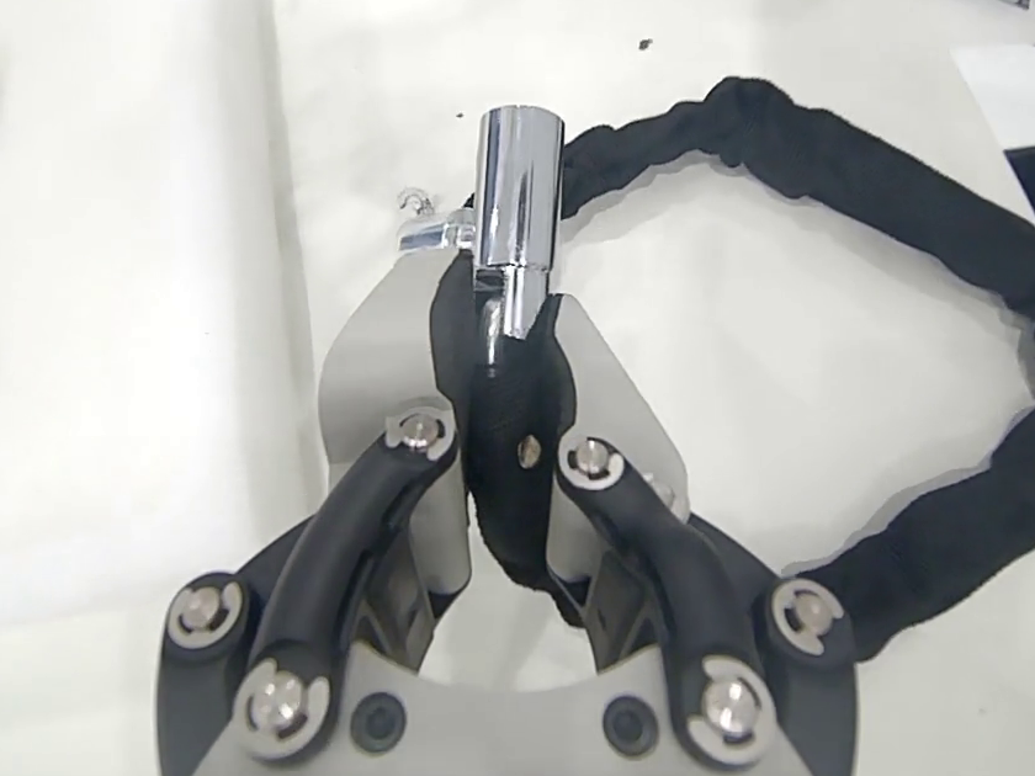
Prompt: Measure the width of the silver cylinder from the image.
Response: 0.017 meters.

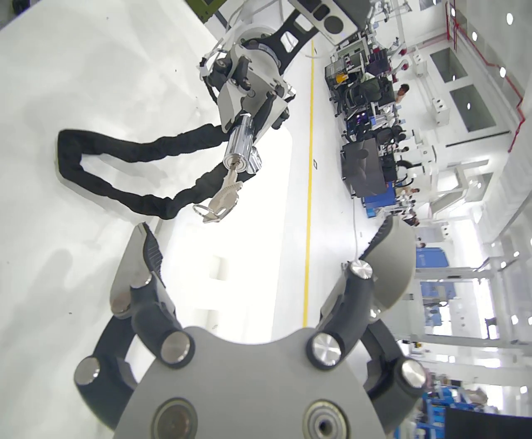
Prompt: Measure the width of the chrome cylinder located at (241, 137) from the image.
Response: 0.019 meters.

